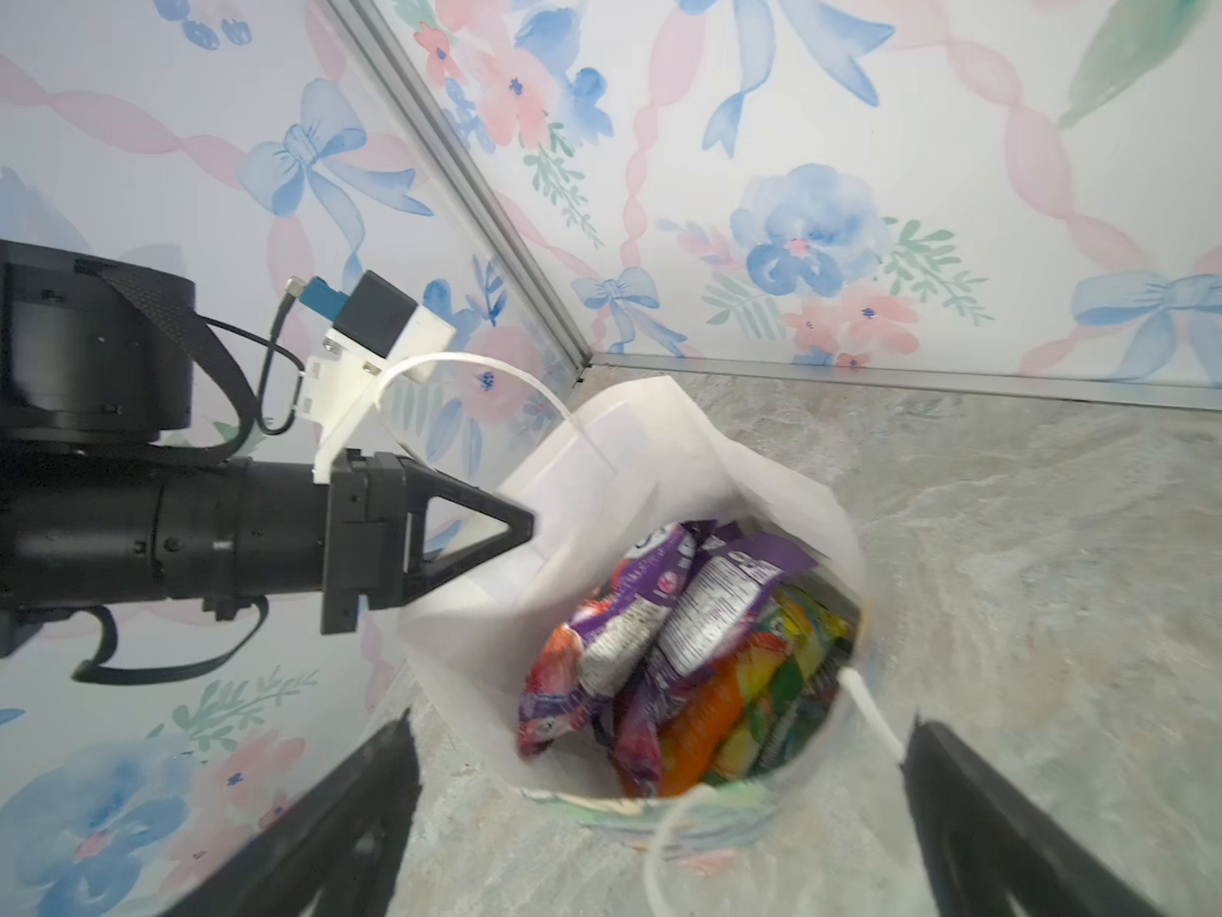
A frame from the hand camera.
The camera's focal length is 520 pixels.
Determine the physical width of the purple packet at 592,652. I need it in mm.
Answer:
Roughly 46 mm.
Depth of the bag at 634,466 from the viewer? I need it in mm.
Answer:
Roughly 327 mm.
From this vantage point, how far off is the purple packet at 592,652? I need it in mm.
Answer:
Roughly 278 mm.
